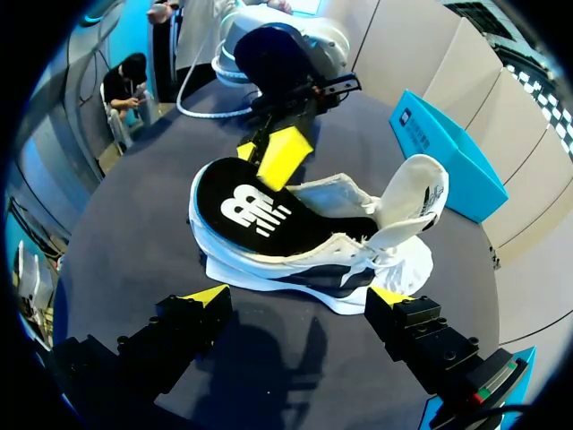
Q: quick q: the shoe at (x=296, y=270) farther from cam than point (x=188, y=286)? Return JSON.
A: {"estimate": false}
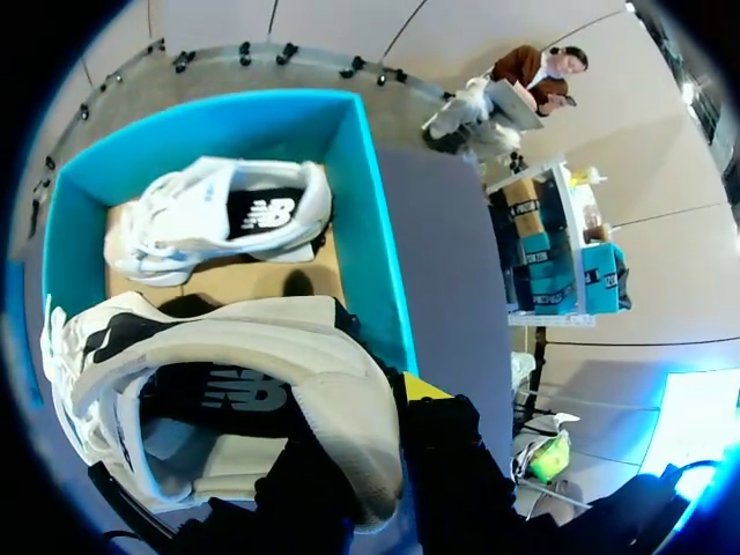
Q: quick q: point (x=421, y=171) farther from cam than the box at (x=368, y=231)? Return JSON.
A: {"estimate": true}
